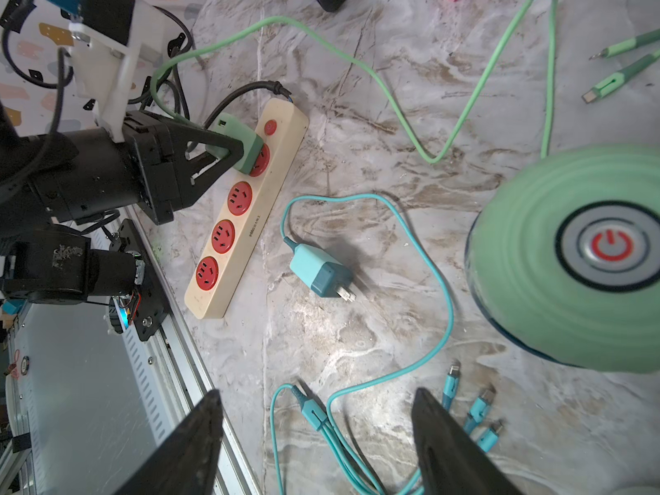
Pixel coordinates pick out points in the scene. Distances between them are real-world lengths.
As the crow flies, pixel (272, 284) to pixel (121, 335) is 31.3 cm.
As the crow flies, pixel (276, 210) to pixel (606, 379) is 29.1 cm.
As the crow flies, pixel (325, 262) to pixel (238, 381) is 18.0 cm.
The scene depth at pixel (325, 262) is 23.0 cm.
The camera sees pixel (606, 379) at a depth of 17.5 cm.
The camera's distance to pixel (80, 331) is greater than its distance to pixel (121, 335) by 7.0 cm.
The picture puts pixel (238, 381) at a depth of 30.8 cm.
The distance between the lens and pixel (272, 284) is 30.3 cm.
